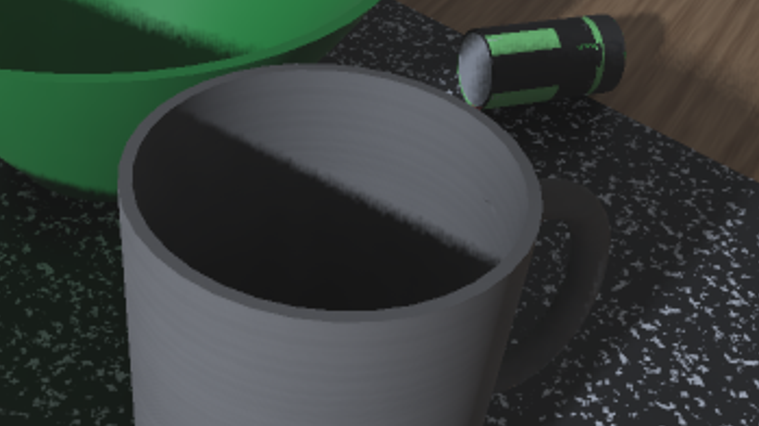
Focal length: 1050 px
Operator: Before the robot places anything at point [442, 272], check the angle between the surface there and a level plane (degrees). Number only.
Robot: 90
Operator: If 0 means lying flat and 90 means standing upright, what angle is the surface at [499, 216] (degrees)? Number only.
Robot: 90
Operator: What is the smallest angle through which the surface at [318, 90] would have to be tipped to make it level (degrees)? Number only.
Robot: 90
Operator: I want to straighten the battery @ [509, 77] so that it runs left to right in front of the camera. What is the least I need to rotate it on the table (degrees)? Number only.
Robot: 21
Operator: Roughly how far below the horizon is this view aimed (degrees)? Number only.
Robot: 38
